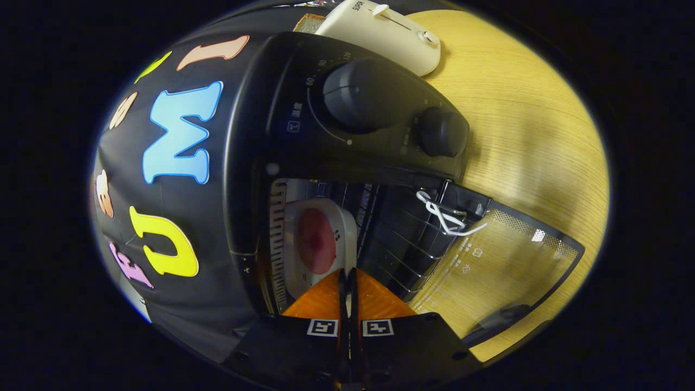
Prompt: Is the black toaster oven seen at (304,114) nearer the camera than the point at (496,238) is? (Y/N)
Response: Y.

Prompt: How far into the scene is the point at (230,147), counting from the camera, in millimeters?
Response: 51 mm.

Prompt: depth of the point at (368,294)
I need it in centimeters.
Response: 9.9 cm.

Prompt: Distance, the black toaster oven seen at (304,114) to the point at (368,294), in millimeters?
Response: 121 mm.

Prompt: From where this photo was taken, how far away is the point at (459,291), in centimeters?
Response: 13.7 cm.

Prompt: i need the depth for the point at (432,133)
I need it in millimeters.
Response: 88 mm.

